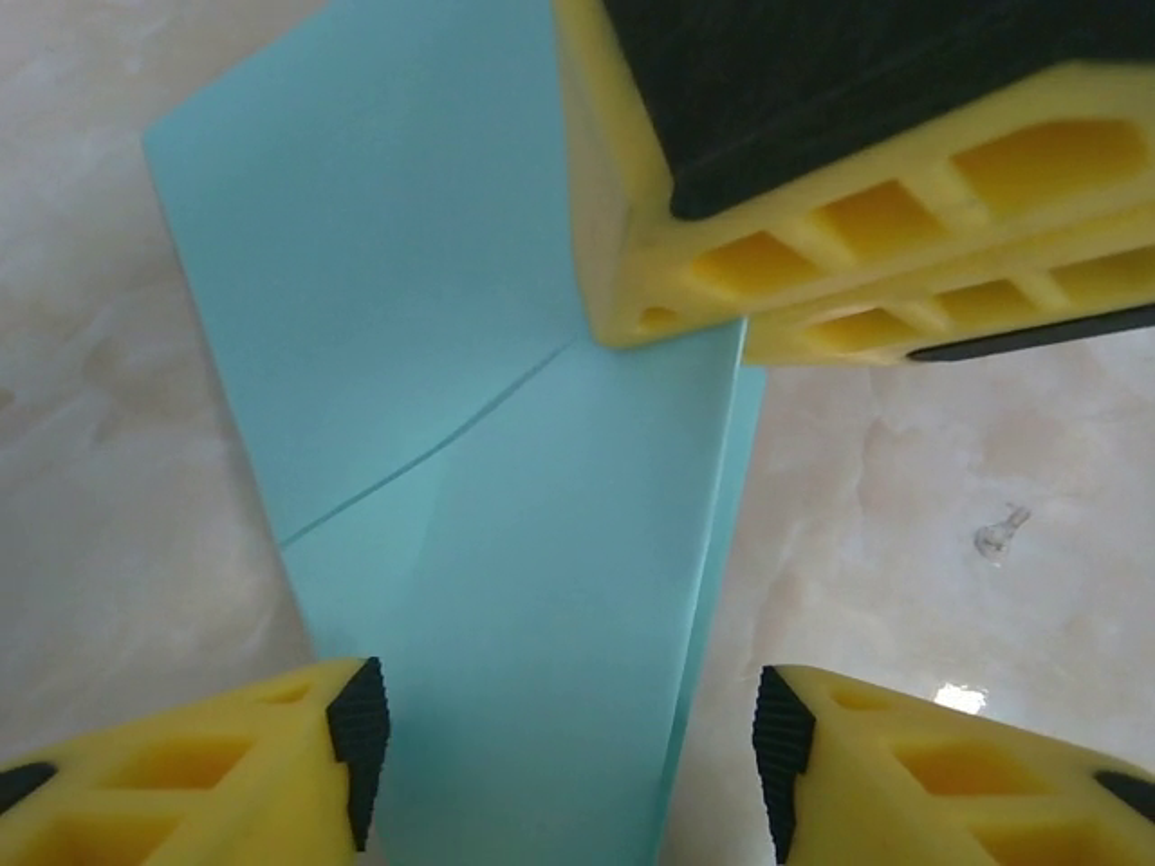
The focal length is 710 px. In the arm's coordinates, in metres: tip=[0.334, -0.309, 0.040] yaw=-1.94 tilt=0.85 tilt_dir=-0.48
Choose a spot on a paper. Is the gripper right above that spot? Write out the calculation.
Paper: at (524, 578)
Where the gripper would land: (567, 699)
Offset right in the image ≈ -0.006 m
Offset up in the image ≈ 0.016 m
Image right, in the arm's axes = (cos(yaw), sin(yaw)) = (cos(-1.94), sin(-1.94)) = (-0.361, -0.933)
Image up, in the arm's axes = (-sin(yaw), cos(yaw)) = (0.933, -0.361)
Move = offset right × image right + offset up × image up = -0.006 × (-0.361, -0.933) + 0.016 × (0.933, -0.361) = (0.017, 0.000) m
Target = tip + move = (0.334, -0.309) + (0.017, 0.000) = (0.351, -0.309) m
Length of the move = √(0.017² + 0.000²) = 0.017 m
Lined up (within 0.02 m)? 0.017 < 0.02, so yes
